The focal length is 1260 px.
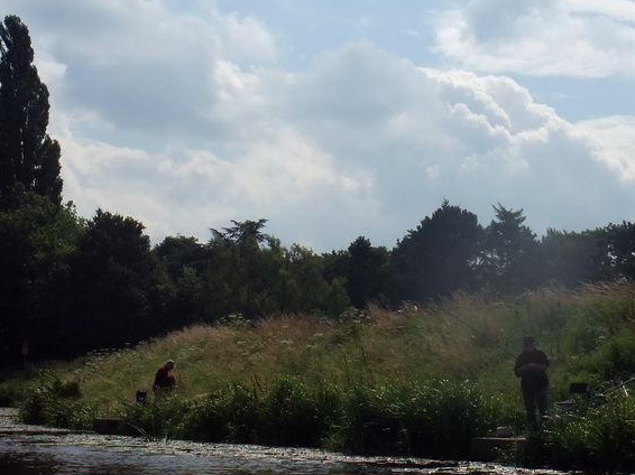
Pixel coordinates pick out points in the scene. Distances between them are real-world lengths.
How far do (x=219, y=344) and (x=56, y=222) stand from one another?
125 feet

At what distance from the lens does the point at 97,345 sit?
6913 cm

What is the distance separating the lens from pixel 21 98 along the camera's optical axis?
72323 millimetres

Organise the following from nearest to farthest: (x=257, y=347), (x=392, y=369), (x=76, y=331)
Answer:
1. (x=392, y=369)
2. (x=257, y=347)
3. (x=76, y=331)

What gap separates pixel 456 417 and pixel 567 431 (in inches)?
135

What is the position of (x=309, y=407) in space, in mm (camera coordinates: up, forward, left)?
(-3449, 25619, 166)

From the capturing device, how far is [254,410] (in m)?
27.1

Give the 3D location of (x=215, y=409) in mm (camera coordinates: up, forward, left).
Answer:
(-3808, 28029, 2238)

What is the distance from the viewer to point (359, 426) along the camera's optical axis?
23.3 m

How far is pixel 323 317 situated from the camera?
124 feet

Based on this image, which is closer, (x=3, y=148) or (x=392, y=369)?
(x=392, y=369)

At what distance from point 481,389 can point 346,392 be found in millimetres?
2867

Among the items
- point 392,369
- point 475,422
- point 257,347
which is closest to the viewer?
point 475,422

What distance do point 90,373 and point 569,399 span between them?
22.1 meters

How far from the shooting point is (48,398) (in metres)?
36.8

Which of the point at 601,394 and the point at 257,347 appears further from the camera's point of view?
the point at 257,347

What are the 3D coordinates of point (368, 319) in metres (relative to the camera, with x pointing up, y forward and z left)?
(-2.23, 33.97, -1.38)

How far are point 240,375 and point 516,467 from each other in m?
12.5

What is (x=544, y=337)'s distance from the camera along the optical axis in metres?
28.6

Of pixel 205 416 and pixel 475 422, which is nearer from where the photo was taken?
pixel 475 422

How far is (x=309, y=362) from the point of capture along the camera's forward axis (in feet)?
98.9

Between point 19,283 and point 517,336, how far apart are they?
47086 millimetres

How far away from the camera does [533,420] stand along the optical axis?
66.9 feet
